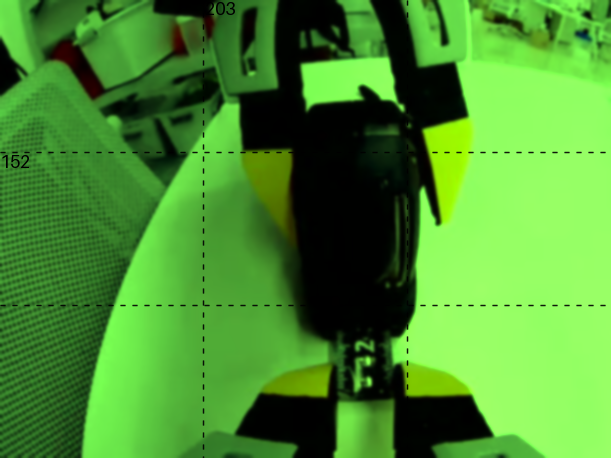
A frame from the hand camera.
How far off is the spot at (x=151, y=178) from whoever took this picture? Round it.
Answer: 10 inches
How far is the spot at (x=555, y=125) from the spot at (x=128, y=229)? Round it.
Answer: 17 inches
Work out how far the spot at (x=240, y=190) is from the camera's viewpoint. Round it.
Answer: 9 inches
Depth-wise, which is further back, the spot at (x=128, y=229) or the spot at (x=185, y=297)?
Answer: The spot at (x=128, y=229)
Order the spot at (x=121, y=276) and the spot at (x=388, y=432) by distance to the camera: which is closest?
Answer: The spot at (x=388, y=432)
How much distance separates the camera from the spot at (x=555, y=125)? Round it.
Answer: 9 inches
